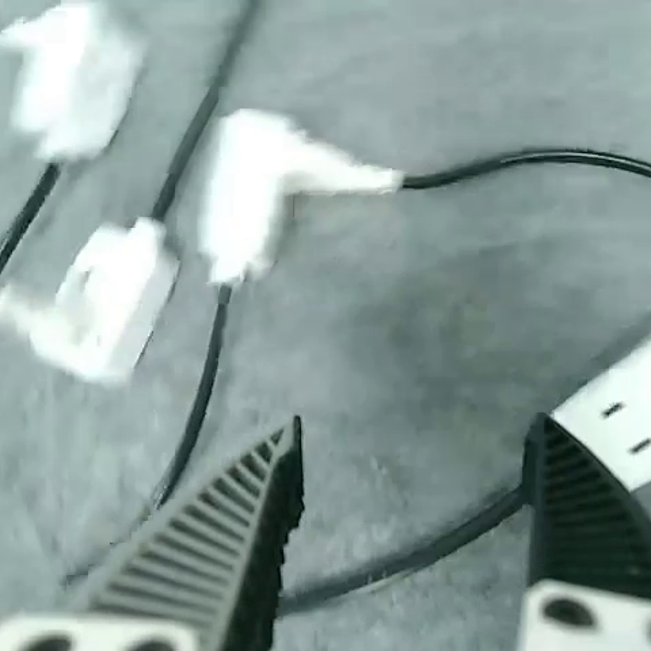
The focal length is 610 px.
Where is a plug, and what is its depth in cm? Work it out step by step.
Position in the image: (91, 331)
Edges: (70, 267), (128, 379)
Size in the image = sqrt((128 - 70)^2 + (379 - 267)^2) = 126 px
Actual size: about 4.3 cm
Distance from the camera = focal length * actual size / size in the image = 610 * 4.3 / 126 = 20.8 cm
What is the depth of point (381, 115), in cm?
22.5
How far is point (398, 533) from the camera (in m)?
0.194
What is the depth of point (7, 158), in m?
0.251
